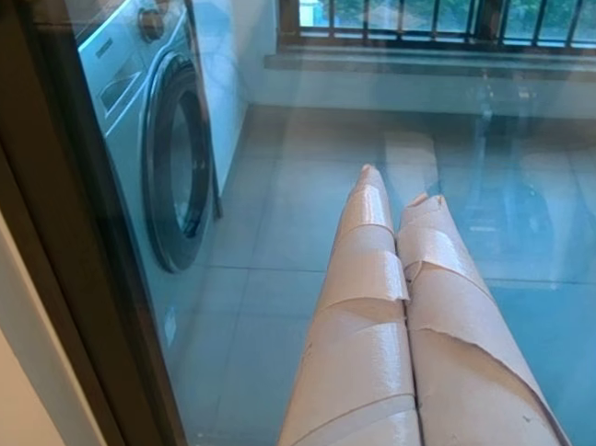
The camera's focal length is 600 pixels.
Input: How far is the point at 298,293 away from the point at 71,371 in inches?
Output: 13.9
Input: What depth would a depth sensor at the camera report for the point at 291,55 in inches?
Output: 24.1
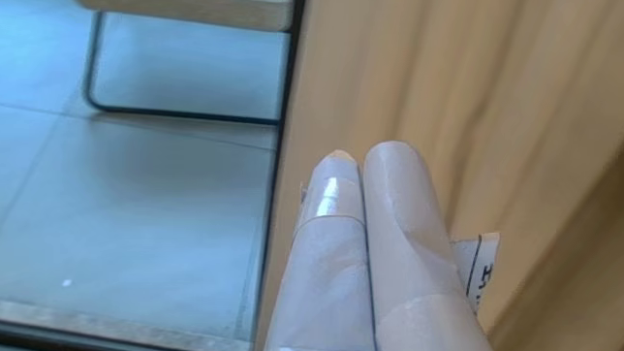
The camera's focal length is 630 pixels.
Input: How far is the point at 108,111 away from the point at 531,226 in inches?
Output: 63.3
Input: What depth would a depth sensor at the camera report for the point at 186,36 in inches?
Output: 80.7
